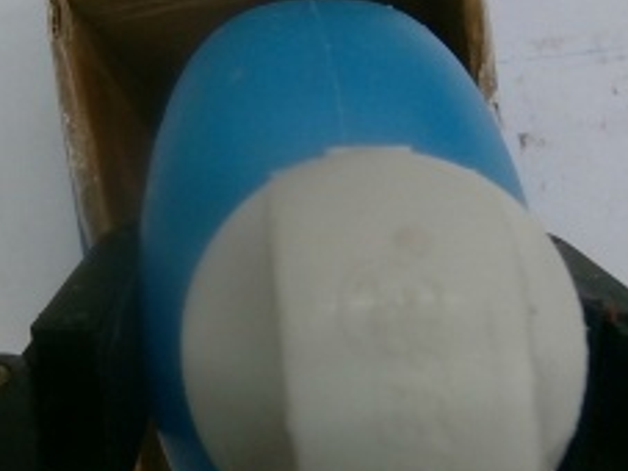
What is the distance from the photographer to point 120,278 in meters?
0.081

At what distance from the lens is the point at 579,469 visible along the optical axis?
0.082 meters

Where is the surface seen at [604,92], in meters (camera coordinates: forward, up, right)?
(0.311, 0.072, 0.145)

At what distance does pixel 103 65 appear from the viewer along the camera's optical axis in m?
0.159

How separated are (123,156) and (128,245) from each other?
3.13 inches

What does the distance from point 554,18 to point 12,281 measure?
308 millimetres

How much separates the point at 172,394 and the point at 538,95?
28.1cm

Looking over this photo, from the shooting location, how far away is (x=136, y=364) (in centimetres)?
8.1

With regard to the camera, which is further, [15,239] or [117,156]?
[15,239]

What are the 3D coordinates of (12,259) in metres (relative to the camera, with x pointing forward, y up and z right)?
(0.300, -0.012, -0.157)

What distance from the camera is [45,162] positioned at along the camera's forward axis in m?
0.299

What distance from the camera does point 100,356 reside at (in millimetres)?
70

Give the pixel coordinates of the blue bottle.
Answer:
[330,150]

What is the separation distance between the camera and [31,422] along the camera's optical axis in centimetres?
6.0

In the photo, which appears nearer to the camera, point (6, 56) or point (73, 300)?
point (73, 300)

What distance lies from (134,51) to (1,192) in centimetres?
17.2

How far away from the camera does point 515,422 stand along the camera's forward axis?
5.3cm

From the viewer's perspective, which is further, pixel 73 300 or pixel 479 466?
pixel 73 300
